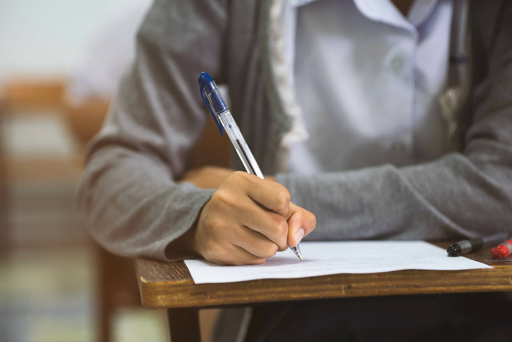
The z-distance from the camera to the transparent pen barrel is 44.4 centimeters.
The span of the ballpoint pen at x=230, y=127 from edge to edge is 1.1 centimeters.
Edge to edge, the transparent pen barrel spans 0.8 centimeters.
